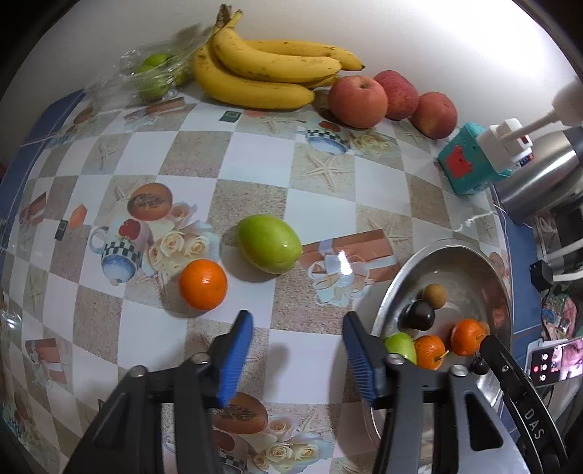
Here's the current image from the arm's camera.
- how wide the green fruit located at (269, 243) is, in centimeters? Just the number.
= 5.1
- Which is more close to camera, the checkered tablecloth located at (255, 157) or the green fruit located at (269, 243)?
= green fruit
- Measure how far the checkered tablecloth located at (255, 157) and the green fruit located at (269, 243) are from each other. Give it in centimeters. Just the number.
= 10.5
